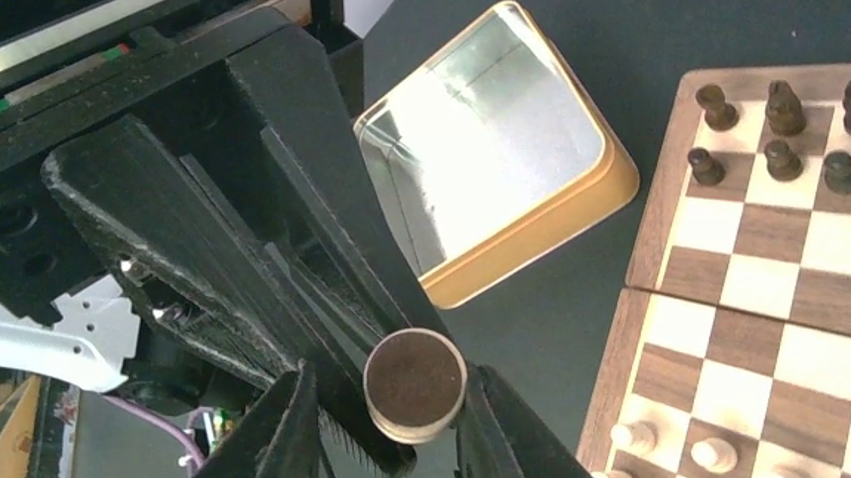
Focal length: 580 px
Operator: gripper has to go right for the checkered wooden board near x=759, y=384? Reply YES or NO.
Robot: YES.
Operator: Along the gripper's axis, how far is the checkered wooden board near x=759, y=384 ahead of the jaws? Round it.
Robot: 14cm.
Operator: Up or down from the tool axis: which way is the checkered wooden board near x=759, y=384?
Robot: Down.
